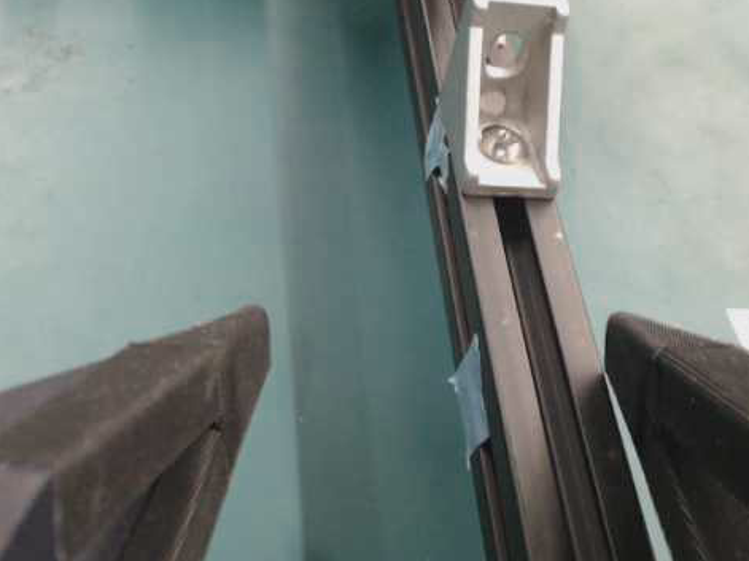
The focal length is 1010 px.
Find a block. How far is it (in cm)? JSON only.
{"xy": [512, 96], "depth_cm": 20.0}
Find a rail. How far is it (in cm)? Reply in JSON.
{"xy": [533, 393], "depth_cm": 16.1}
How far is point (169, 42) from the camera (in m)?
0.257
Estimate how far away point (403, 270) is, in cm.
22.1
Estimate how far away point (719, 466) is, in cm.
11.9
